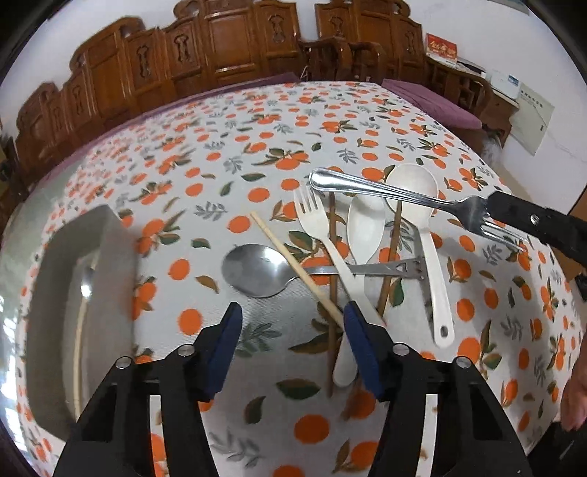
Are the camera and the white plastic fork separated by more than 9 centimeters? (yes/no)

Yes.

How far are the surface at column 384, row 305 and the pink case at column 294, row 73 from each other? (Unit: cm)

Can't see any pink case.

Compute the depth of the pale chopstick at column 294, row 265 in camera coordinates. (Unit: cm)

17.4

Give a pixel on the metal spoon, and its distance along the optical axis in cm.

column 257, row 269, 17.3 centimeters

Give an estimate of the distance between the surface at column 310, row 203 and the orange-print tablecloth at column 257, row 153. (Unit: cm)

11.4

